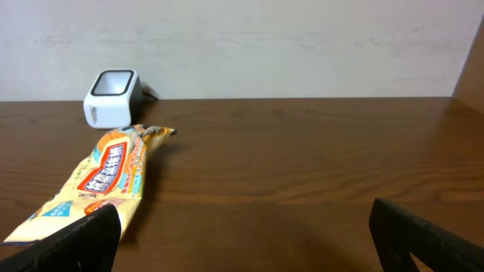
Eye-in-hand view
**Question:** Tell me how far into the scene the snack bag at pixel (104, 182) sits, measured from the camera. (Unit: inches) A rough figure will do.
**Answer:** ~12 inches

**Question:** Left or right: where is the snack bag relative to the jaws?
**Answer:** Left

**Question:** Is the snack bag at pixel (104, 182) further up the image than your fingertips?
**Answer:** Yes

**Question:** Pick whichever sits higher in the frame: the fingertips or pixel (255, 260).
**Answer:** The fingertips

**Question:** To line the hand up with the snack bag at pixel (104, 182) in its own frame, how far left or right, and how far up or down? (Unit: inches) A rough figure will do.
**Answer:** 7 inches to the left, then 4 inches down

